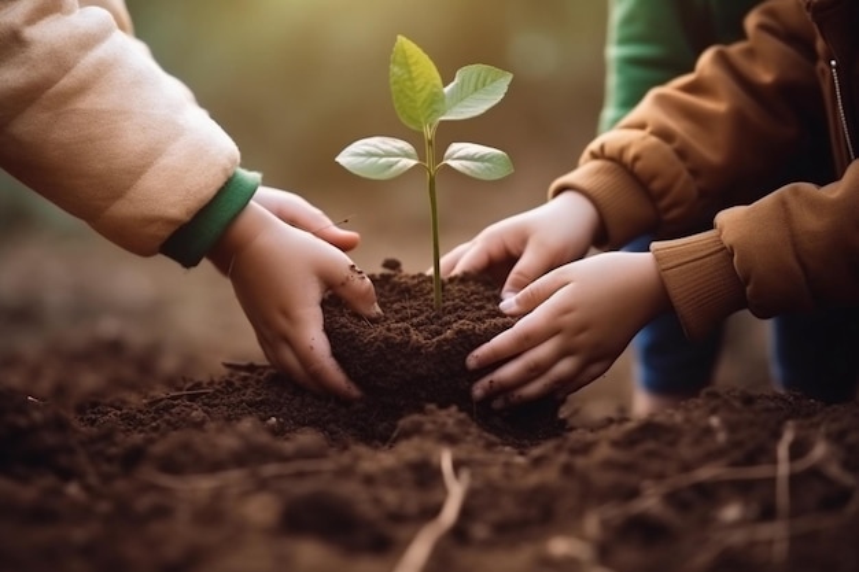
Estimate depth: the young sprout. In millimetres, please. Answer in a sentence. In camera coordinates, the young sprout has a depth of 660 mm.
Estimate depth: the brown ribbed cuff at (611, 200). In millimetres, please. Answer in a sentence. In camera coordinates, the brown ribbed cuff at (611, 200) has a depth of 805 mm.
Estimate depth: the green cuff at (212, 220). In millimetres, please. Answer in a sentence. In camera coordinates, the green cuff at (212, 220) has a depth of 675 mm.
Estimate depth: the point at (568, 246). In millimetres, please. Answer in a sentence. In camera coordinates, the point at (568, 246) has a depth of 764 mm.
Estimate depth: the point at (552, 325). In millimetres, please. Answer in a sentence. In camera coordinates, the point at (552, 325) has a depth of 665 mm.
